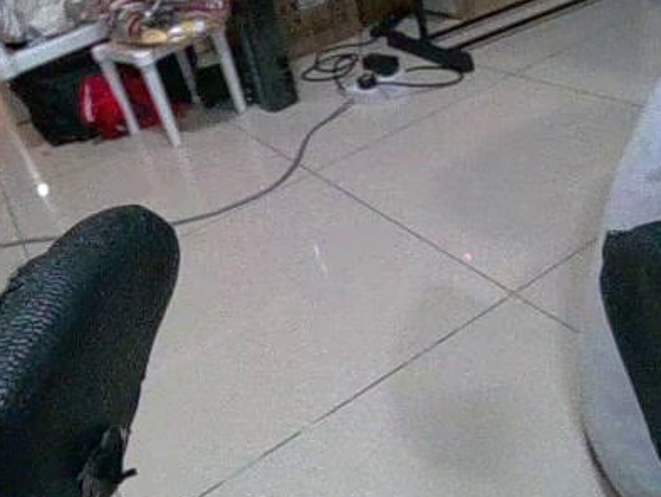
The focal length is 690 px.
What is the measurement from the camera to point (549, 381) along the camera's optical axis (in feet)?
2.747

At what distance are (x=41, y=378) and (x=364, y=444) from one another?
2.639ft

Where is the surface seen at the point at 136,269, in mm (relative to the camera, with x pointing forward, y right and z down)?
(84, -23, 2)

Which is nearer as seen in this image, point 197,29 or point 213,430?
point 213,430

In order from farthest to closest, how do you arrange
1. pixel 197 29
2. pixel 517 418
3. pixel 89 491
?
pixel 197 29 > pixel 517 418 > pixel 89 491

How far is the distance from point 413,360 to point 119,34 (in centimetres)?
107.5

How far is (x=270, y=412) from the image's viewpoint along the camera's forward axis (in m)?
0.912

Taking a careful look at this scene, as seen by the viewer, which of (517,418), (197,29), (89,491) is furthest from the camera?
(197,29)

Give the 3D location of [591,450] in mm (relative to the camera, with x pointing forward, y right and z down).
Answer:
(750, 280, 215)

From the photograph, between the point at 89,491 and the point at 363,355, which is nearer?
the point at 89,491

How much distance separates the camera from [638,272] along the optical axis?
9.0cm

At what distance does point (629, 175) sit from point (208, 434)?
606mm

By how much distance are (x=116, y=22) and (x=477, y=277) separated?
3.368ft

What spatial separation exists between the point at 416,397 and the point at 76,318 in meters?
0.830

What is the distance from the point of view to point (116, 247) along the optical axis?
0.083 m

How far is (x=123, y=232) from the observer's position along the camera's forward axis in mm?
89

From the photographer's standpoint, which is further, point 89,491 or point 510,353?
point 510,353

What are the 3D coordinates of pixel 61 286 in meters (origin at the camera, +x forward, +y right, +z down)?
(0.073, -0.028, 0.004)

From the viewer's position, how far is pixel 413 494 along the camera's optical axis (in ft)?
2.513

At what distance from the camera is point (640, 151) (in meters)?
0.572

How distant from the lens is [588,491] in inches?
28.20

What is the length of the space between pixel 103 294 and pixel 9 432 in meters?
0.017

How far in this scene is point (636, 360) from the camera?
0.095 m
